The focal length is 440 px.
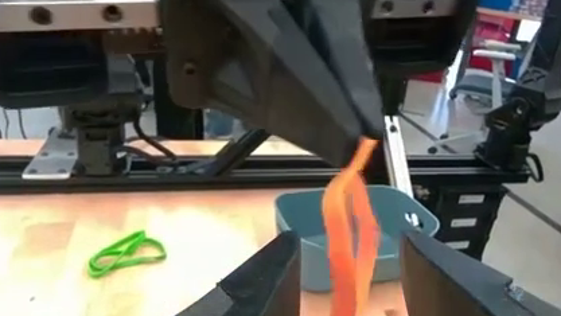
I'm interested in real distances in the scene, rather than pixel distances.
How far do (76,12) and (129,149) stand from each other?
1.482 feet

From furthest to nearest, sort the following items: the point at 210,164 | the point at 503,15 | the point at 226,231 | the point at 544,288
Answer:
the point at 503,15 → the point at 544,288 → the point at 210,164 → the point at 226,231

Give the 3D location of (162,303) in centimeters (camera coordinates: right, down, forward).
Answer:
(-10.0, 12.4, 37.2)

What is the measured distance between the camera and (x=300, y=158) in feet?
2.121

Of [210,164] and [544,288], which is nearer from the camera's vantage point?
[210,164]

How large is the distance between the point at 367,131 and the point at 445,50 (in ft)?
0.378

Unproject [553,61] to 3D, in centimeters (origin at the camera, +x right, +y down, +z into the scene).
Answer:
(43.3, -15.4, 66.7)

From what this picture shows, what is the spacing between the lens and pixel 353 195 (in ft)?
0.354

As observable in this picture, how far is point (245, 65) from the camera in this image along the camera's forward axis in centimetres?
14.3

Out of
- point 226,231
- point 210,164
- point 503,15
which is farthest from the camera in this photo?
point 503,15

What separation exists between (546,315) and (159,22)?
13.9 cm

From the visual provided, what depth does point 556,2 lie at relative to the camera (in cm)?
74.5

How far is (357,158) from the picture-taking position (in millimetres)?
106

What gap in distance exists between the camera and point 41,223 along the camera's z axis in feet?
1.546

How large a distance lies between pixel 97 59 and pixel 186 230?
0.338 m

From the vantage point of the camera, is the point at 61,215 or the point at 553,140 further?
the point at 553,140

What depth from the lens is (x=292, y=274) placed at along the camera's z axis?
83 millimetres

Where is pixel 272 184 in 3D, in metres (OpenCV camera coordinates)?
(-0.010, 0.037, 0.591)

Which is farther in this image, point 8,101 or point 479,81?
point 479,81

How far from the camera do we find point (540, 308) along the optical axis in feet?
0.206

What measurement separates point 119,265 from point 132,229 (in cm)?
6.8

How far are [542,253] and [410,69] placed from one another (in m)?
2.203

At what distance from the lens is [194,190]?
569 mm
